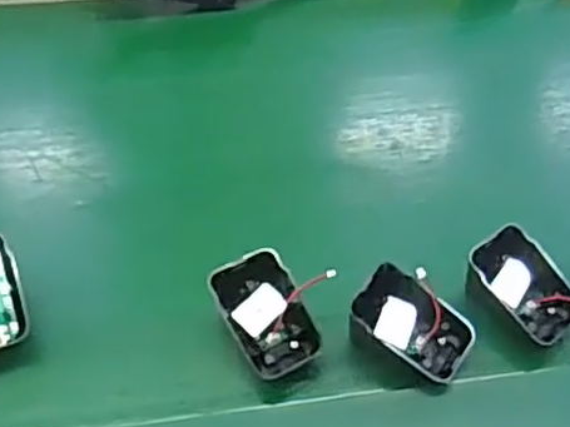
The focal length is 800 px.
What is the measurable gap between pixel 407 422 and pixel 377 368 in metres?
0.039

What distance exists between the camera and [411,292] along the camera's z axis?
457 millimetres

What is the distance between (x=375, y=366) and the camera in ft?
1.546

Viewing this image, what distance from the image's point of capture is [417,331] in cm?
46.0

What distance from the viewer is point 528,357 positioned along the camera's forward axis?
0.476 meters

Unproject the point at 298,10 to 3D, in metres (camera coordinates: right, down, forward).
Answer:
(0.013, -0.185, 0.723)

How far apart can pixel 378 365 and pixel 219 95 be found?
1.133 feet

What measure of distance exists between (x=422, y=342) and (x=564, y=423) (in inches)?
3.50

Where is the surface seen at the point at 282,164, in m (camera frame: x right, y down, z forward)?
(-0.001, -0.046, 0.747)

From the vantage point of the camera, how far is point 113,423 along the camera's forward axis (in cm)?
44.9

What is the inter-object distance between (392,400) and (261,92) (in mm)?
369

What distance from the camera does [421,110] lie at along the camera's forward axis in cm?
60.2

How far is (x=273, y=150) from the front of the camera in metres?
0.749

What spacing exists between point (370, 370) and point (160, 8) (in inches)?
17.00

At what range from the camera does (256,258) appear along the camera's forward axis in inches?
18.30

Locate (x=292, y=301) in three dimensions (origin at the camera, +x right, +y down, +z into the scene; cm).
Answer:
(0.5, 5.0, 46.2)

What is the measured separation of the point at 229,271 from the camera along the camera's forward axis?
18.19 inches
